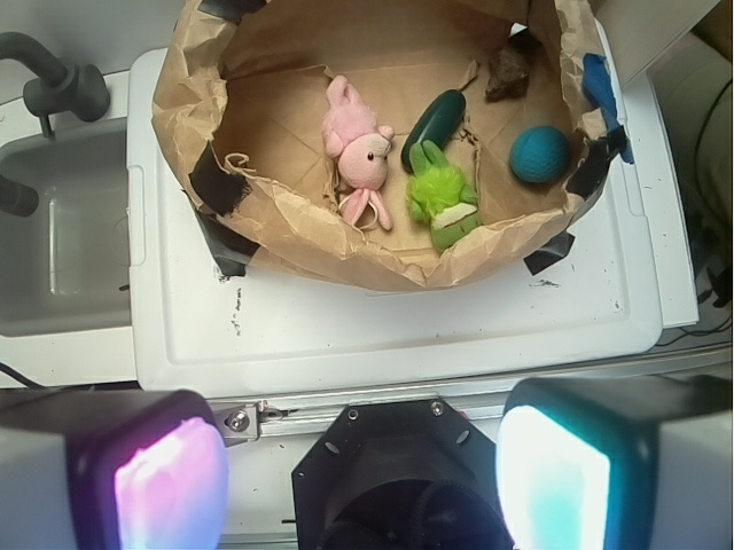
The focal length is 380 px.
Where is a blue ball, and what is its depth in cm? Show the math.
Pixel: (540, 152)
Edge pixels: (509, 155), (569, 155)
Span in the image = 569 - 509 = 60 px
Actual span ≈ 4.0 cm
Depth = focal length * actual span / span in the image = 380 * 4.0 / 60 = 25.3 cm
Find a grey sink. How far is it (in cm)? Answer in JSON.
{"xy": [57, 230], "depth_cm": 36.8}
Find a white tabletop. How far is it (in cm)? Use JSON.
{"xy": [379, 334], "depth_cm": 28.7}
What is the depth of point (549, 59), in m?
0.261
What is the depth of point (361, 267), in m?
0.173
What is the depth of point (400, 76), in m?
0.303
